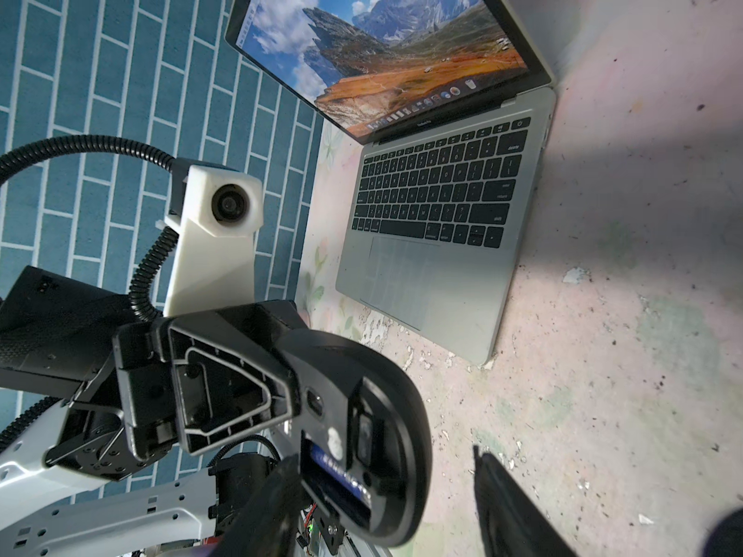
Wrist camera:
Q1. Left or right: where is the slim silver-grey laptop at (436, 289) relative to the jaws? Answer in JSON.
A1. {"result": "right"}

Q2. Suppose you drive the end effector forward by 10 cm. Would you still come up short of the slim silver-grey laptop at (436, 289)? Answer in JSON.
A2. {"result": true}

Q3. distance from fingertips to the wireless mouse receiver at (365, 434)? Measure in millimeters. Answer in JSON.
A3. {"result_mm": 10}

